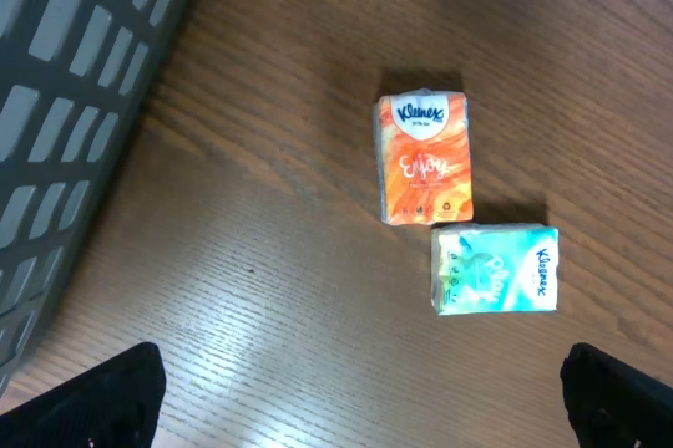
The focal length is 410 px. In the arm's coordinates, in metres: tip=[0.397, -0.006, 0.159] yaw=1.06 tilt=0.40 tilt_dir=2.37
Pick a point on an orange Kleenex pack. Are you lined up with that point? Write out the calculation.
Orange Kleenex pack: pixel (421, 116)
Spot straight below the gripper: (330, 260)
Offset right in the image: about 0.051 m
Offset up in the image: about 0.086 m
Image right, in the arm's axes = (cos(yaw), sin(yaw)) = (cos(1.06), sin(1.06)) = (0.489, 0.872)
Image up, in the arm's axes = (-sin(yaw), cos(yaw)) = (-0.872, 0.489)
Move = offset right * image right + offset up * image up = 0.051 * (0.489, 0.872) + 0.086 * (-0.872, 0.489) = (-0.050, 0.087) m
Goal = tip + move = (0.397, -0.006) + (-0.050, 0.087) = (0.347, 0.081) m
Length of the move = sqrt((-0.050)^2 + 0.087^2) = 0.100 m
Lined up (within 0.02 m)? 0.100 >= 0.02, so no
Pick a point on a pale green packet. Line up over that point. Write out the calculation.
Pale green packet: pixel (494, 260)
Spot straight below the gripper: (330, 260)
Offset right in the image: about 0.094 m
Offset up in the image: about 0.004 m
Image right, in the arm's axes = (cos(yaw), sin(yaw)) = (cos(1.06), sin(1.06)) = (0.489, 0.872)
Image up, in the arm's axes = (-sin(yaw), cos(yaw)) = (-0.872, 0.489)
Move = offset right * image right + offset up * image up = 0.094 * (0.489, 0.872) + 0.004 * (-0.872, 0.489) = (0.042, 0.084) m
Goal = tip + move = (0.397, -0.006) + (0.042, 0.084) = (0.439, 0.078) m
Length of the move = sqrt(0.042^2 + 0.084^2) = 0.094 m
Lined up before moving (within 0.02 m)? 0.094 >= 0.02, so no
